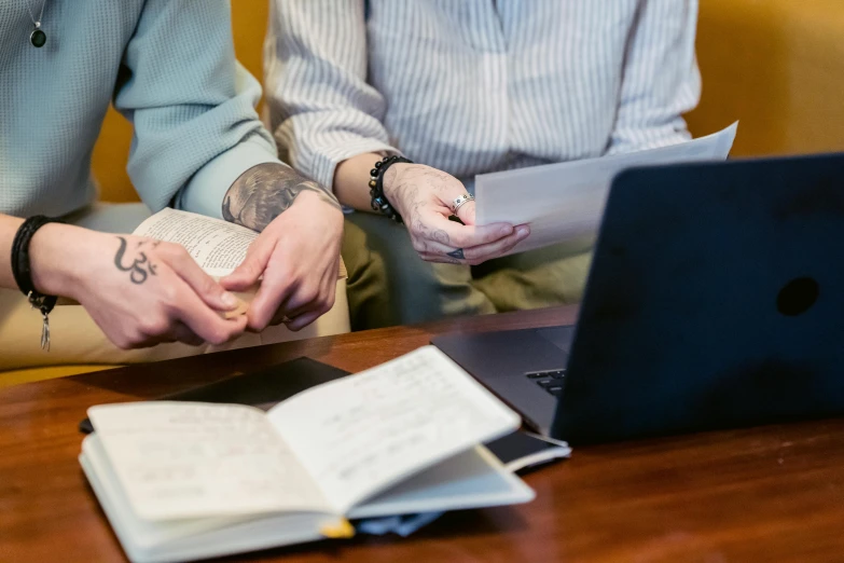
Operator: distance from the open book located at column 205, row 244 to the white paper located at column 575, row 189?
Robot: approx. 0.34 metres
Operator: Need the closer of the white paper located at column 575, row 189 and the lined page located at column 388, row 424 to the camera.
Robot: the lined page
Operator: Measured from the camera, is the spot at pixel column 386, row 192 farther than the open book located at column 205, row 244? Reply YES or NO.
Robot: YES
